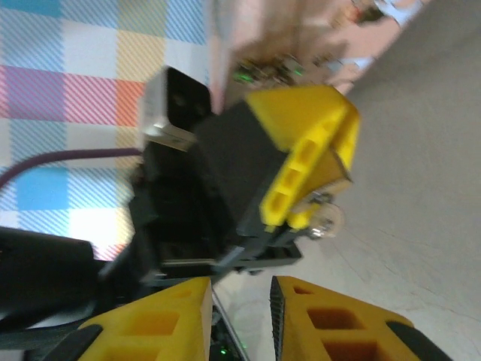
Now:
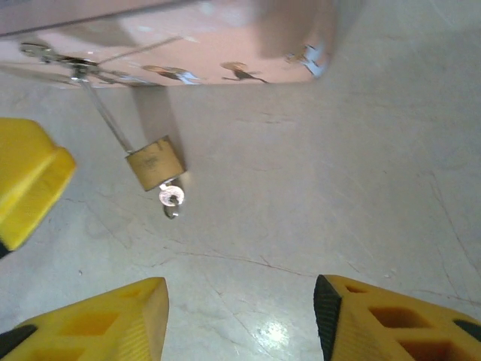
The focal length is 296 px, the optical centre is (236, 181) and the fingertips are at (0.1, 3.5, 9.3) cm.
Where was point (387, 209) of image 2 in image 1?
out of view
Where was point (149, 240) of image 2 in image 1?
[391, 279]
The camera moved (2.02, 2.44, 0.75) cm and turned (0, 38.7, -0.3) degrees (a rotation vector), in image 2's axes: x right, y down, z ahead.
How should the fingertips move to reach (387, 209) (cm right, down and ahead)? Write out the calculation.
Match in image 1: out of view, so can't triangulate
Depth by eye ≈ 13.7 cm
Right of the camera = (x - centre x) * depth / focal length = (387 - 236) * 13.7 / 296 = 7.0 cm
Down from the camera = (y - centre y) * depth / focal length = (209 - 181) * 13.7 / 296 = 1.3 cm
From the fingertips = (right, down, depth) - fingertips = (7.0, 1.3, 13.7) - (0.1, 3.5, 9.3) = (6.9, -2.2, 4.4) cm
Between the fingers? no
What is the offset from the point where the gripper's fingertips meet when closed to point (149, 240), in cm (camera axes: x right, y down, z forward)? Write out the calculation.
Match in image 1: (391, 279)
Lens distortion: small
Without the rotation = (391, 279) rotated by (0, -38.7, 0.3) degrees = (178, 270)
Parallax in y = 270 - 240 = 30 px
Pixels from centre = 270 - 181 = 89 px
Depth = (focal length * move down - pixels from centre * move ahead) / parallax = (296 * 2.44 - 89 * 0.75) / 30 = (722.24 - 66.75) / 30 = 655.49 / 30 = 21.8 cm
Right of the camera = (x - centre x) * depth / focal length = (149 - 236) * 21.8 / 296 = -6.4 cm
Down from the camera = (y - centre y) * depth / focal length = (240 - 181) * 21.8 / 296 = 4.3 cm
From the fingertips = (right, down, depth) - fingertips = (-6.4, 4.3, 21.8) - (0.1, 3.5, 9.3) = (-6.5, 0.8, 12.5) cm
Between the fingers? no
